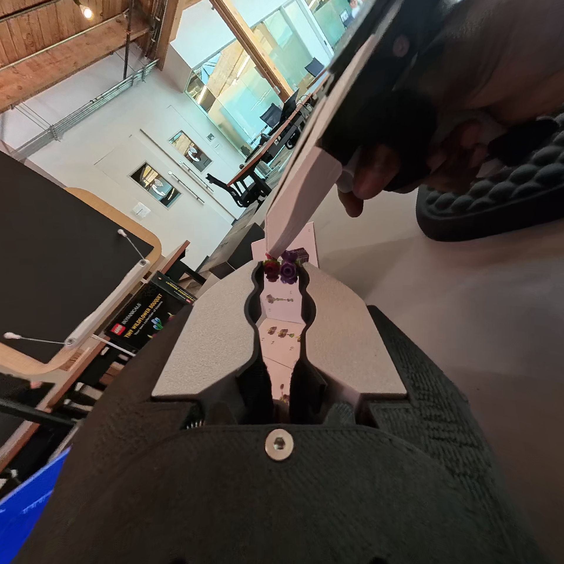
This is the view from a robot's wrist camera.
What distance is the spot at [497, 311] from the camera at? Answer in a sentence. Answer: From the lens, the spot at [497, 311] is about 0.141 metres away.
Give me the depth of the spot at [195, 49]. Answer in a sentence. Answer: The range from the camera to the spot at [195, 49] is 4.400 metres.
Which one is more distant from the lens: the spot at [546, 263] or the spot at [87, 68]? Answer in a sentence. Answer: In terms of distance to the camera, between the spot at [546, 263] and the spot at [87, 68] the larger belongs to the spot at [87, 68].
Depth estimate for the spot at [64, 43], please. Answer in a sentence. Answer: Measured from the camera, the spot at [64, 43] is 3.349 metres away.
What's the range from the camera to the spot at [36, 299]? Answer in a sentence. Answer: In this image, the depth of the spot at [36, 299] is roughly 0.430 metres.
How far into the scene is the spot at [46, 301], counting from the camera? Answer in a sentence. Answer: The distance from the camera to the spot at [46, 301] is 0.435 metres.
